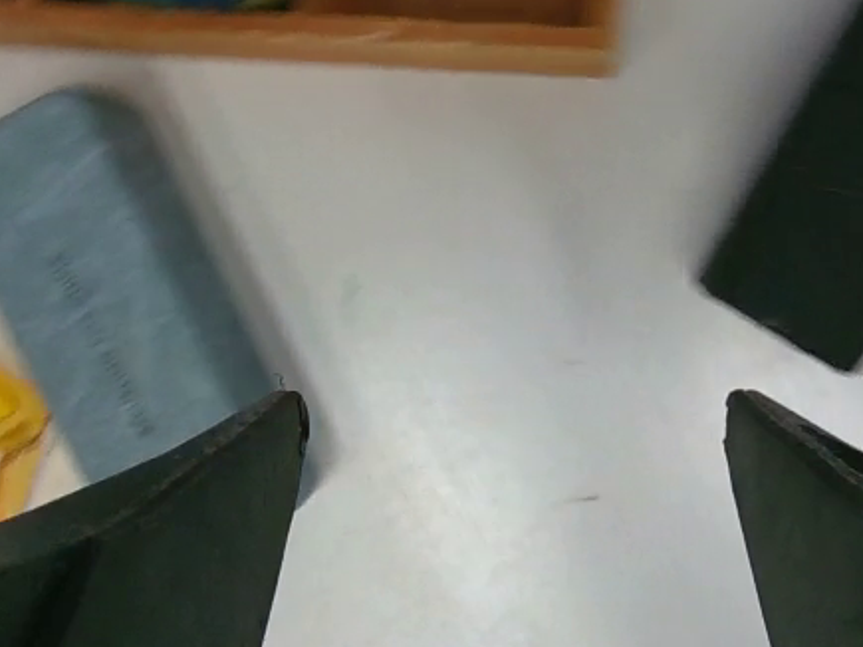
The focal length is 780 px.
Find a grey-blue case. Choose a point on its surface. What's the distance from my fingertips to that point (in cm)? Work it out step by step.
Where the fingertips would meet: at (514, 405), depth ≈ 14.9 cm
Grey-blue case: at (62, 197), depth ≈ 25.1 cm
Ahead = object depth − fingertip depth = 25.1 − 14.9 = 10.2 cm
Right of the fingertips ≈ -14.9 cm
Down from the fingertips ≈ -5.6 cm
Distance = √(ahead² + right² + down²) = √(10.2² + (-14.9)² + (-5.6)²) = 18.9 cm
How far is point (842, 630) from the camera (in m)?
0.097
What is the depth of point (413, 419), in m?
0.282
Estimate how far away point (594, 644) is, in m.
0.287
